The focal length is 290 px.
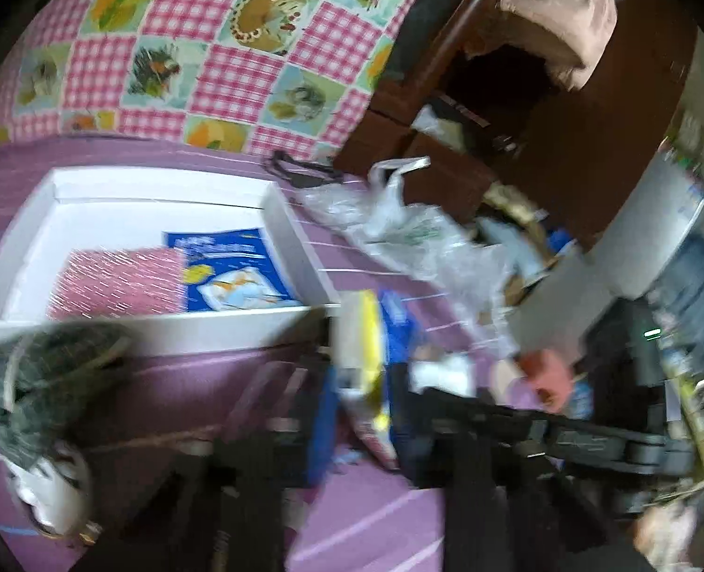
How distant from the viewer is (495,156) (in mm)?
760

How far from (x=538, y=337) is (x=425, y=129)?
1.285 meters

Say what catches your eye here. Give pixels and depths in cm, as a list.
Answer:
- yellow tissue pack (368,357): 11.9 cm
- blue packet (230,273): 21.7 cm
- white box (281,217): 27.8 cm
- pink sponge (117,282): 14.7 cm

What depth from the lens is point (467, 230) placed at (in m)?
1.056

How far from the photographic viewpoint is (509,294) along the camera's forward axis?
1152 millimetres

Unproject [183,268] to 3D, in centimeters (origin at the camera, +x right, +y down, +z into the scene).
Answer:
(-12.4, -1.4, 18.6)

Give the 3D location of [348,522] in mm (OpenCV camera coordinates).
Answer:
(-4, 133, 122)

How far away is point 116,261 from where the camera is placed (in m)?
0.156

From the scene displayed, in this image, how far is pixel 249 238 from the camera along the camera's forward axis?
0.262m

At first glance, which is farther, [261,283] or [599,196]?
[599,196]

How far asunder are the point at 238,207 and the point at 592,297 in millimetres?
1568

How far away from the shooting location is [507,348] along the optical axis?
247 millimetres

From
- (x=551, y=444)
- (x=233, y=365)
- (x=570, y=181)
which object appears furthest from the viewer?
(x=570, y=181)

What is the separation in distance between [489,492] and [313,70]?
52.4cm

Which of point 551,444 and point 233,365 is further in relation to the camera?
point 233,365

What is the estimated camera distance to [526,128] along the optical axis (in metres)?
0.651

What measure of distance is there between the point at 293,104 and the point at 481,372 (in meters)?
0.490

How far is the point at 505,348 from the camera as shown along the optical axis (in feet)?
0.810
